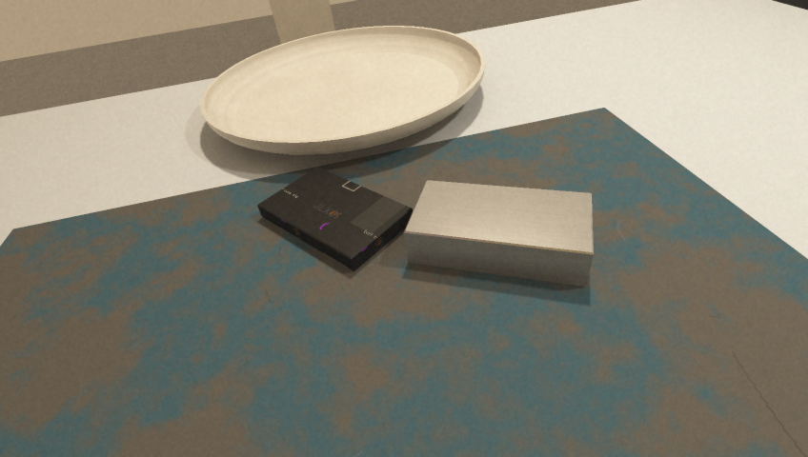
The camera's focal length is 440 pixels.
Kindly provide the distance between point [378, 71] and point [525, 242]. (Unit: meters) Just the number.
0.314

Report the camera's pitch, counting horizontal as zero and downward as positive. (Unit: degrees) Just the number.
41

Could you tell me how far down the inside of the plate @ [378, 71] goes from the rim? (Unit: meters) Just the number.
0.022

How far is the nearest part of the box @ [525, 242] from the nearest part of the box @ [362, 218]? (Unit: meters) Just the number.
0.007

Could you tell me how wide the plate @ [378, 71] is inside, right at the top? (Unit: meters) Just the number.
0.263

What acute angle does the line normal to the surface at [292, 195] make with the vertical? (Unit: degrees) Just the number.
0

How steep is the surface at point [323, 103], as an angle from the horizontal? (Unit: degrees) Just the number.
0

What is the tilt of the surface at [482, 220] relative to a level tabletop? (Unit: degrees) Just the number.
0

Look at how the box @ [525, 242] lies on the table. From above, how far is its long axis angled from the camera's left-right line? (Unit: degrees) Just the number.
17

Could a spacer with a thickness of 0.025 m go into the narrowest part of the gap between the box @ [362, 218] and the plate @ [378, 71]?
no

